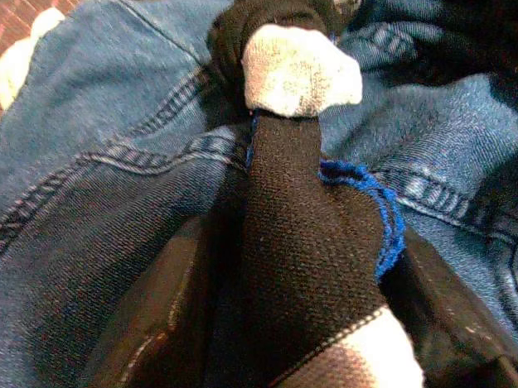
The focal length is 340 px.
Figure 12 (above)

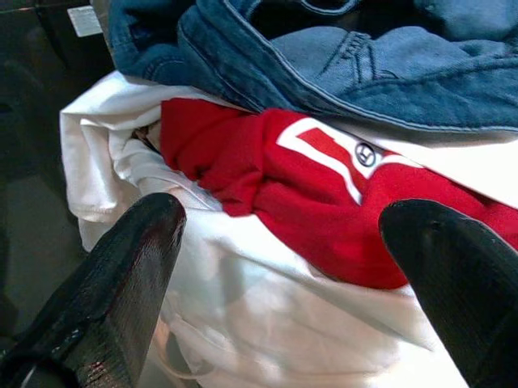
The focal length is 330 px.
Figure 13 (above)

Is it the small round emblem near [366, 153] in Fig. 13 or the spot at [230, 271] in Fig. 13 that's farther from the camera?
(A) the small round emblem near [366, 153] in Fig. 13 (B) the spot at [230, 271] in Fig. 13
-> B
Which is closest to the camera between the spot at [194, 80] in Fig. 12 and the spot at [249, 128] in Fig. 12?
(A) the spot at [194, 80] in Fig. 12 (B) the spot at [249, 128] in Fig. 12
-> B
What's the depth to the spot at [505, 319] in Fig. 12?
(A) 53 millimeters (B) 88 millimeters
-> B
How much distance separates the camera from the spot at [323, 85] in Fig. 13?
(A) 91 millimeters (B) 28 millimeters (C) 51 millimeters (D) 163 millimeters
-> D
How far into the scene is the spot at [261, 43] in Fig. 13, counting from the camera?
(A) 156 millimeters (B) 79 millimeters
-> A
